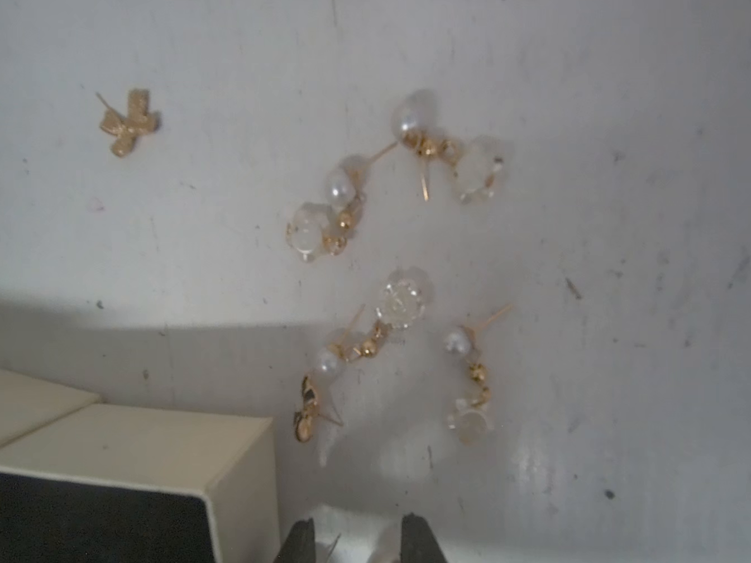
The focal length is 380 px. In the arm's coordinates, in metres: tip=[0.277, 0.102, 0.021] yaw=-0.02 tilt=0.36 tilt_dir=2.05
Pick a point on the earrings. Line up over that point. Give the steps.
Earrings: at (337, 189)
Going straight down, the gripper lands at: (345, 514)
Offset right in the picture ≈ -0.003 m
Offset up in the picture ≈ 0.080 m
Picture right, in the arm's axes = (cos(yaw), sin(yaw)) = (cos(-0.02), sin(-0.02)) = (1.000, -0.020)
Picture up, in the arm's axes = (-sin(yaw), cos(yaw)) = (0.020, 1.000)
Move = offset right * picture right + offset up * picture up = -0.003 * (1.000, -0.020) + 0.080 * (0.020, 1.000) = (-0.001, 0.080) m
New position = tip + move = (0.277, 0.102) + (-0.001, 0.080) = (0.276, 0.182) m
Distance to move = sqrt((-0.001)^2 + 0.080^2) = 0.080 m
Lined up before moving (within 0.02 m)? 0.080 >= 0.02, so no
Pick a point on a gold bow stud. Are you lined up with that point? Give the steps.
Gold bow stud: at (129, 121)
Going straight down, the gripper lands at: (345, 514)
Offset right in the picture ≈ -0.057 m
Offset up in the picture ≈ 0.097 m
Picture right, in the arm's axes = (cos(yaw), sin(yaw)) = (cos(-0.02), sin(-0.02)) = (1.000, -0.020)
Picture up, in the arm's axes = (-sin(yaw), cos(yaw)) = (0.020, 1.000)
Move = offset right * picture right + offset up * picture up = -0.057 * (1.000, -0.020) + 0.097 * (0.020, 1.000) = (-0.055, 0.098) m
New position = tip + move = (0.277, 0.102) + (-0.055, 0.098) = (0.222, 0.200) m
Distance to move = sqrt((-0.055)^2 + 0.098^2) = 0.112 m
Lined up (within 0.02 m)? 0.112 >= 0.02, so no
